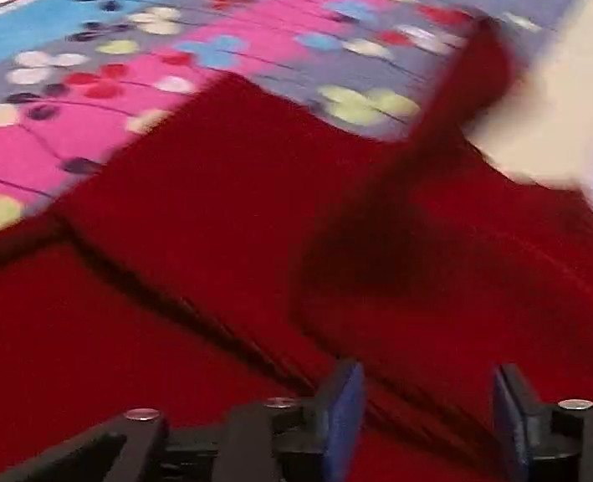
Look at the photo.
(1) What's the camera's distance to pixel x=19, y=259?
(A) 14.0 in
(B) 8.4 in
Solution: (A)
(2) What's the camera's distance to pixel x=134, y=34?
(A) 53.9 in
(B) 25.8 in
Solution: (B)
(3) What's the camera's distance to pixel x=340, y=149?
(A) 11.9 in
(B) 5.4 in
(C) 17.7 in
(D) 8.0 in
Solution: (C)
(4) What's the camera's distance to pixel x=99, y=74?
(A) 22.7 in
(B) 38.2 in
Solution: (A)
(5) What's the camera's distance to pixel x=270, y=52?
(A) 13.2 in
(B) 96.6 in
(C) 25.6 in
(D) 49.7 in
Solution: (C)
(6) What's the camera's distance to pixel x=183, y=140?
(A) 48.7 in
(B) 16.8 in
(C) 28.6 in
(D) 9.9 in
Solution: (B)
